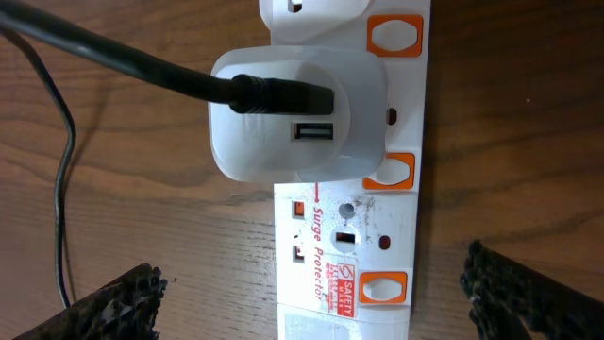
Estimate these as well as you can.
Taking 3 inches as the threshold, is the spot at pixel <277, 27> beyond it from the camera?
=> yes
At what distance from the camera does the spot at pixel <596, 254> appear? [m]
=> 0.129 metres from the camera.
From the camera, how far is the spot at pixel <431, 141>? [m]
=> Its depth is about 0.142 metres.
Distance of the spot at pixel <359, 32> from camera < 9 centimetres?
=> no
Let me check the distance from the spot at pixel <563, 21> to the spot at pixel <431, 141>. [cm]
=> Around 6.6 centimetres.
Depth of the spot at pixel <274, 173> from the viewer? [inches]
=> Somewhere near 4.2 inches.
